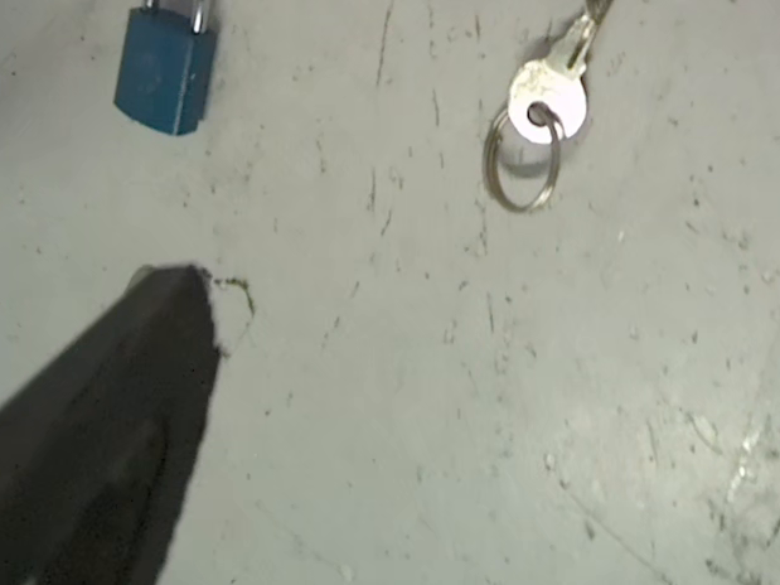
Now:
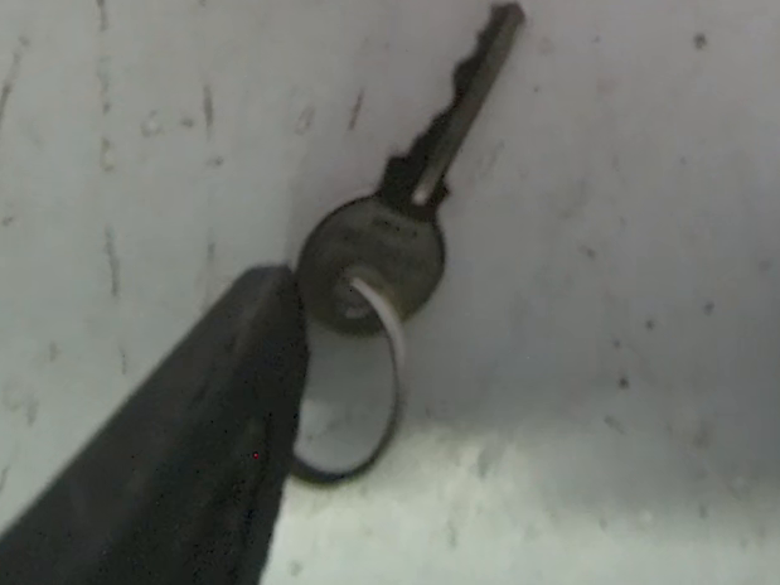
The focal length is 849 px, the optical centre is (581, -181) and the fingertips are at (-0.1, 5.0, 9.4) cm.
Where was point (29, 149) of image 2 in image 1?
[399, 44]
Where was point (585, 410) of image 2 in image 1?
[675, 216]
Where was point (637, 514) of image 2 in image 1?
[707, 285]
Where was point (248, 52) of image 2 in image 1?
out of view
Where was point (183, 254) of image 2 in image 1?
[467, 105]
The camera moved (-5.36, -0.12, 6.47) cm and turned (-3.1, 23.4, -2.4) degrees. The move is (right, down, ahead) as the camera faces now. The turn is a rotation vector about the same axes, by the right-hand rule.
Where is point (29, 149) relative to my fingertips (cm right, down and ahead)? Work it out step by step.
Same point in image 1: (399, 44)
Lens distortion: small
Without the rotation = (399, 44) rotated by (3.1, -23.4, 2.4) degrees = (-29, 17)
Disparity in y = 17 − 149 = -132 px
Pixels from centre = 17 − (-181) = 198 px
Depth = (focal length × move down − pixels from centre × move ahead) ÷ disparity = (849 × (-0.12) − 198 × 6.47) ÷ (-132) = (-101.88 − 1281.06) ÷ (-132) = -1382.94 ÷ (-132) = 10.5 cm
Right of the camera ≈ -6.8 cm
Down from the camera ≈ 3.8 cm
From the fingertips = (right, down, depth) − fingertips = (-6.8, 3.8, 10.5) − (-0.1, 5.0, 9.4) = (-6.7, -1.2, 1.1) cm
Between the fingers? no
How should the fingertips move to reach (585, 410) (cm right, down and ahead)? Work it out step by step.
Same point in image 1: (675, 216)
Lens distortion: small
Without the rotation = (675, 216) rotated by (3.1, -23.4, 2.4) degrees = (306, 173)
Disparity in x = 306 − 585 = -279 px
Pixels from centre = 306 − 581 = -275 px
Depth = (focal length × move right − pixels from centre × move ahead) ÷ disparity = (849 × (-5.36) − (-275) × 6.47) ÷ (-279) = (-4550.64 − (-1779.25)) ÷ (-279) = -2771.39 ÷ (-279) = 9.9 cm
Right of the camera ≈ 0.0 cm
Down from the camera ≈ 6.5 cm
From the fingertips = (right, down, depth) − fingertips = (0.0, 6.5, 9.9) − (-0.1, 5.0, 9.4) = (0.1, 1.5, 0.5) cm
Between the fingers? maybe
